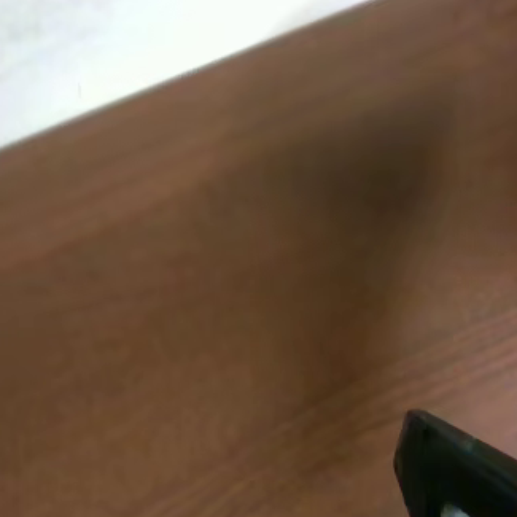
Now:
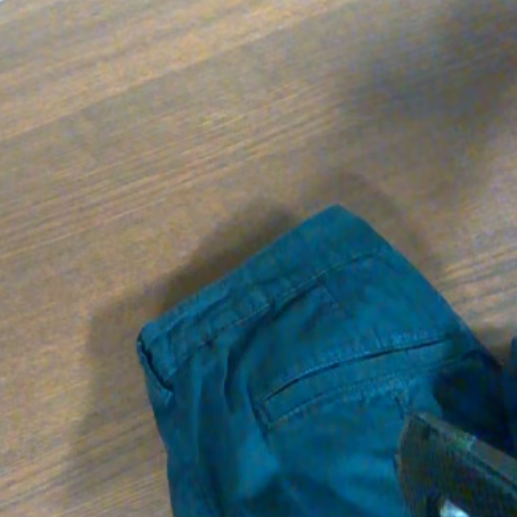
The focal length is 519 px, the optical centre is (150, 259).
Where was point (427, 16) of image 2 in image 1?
[348, 156]
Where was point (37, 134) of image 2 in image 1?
[23, 269]
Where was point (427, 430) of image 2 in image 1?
on the gripper
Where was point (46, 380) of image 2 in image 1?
[35, 499]
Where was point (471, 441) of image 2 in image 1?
on the gripper
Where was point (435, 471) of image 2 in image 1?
on the gripper
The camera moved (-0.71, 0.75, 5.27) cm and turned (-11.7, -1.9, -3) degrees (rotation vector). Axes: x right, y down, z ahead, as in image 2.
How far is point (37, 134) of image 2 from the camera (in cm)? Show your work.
Match in image 1: (23, 269)
Lens distortion: small
Corrected for the turn = (23, 269) rotated by (11.7, 1.9, 3) degrees = (41, 156)
Parallax in y = 156 − 134 = 22 px
Pixels from centre = 156 − 259 = -103 px
Depth = (focal length × move down − pixels from centre × move ahead) / parallax = (519 × 0.75 − (-103) × 5.27) / 22 = (389.25 − (-542.81)) / 22 = 932.06 / 22 = 42.4 cm
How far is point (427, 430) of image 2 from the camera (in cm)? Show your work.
Match in image 1: it moves with the camera, so can't triangulate
Depth ≈ 8.6 cm
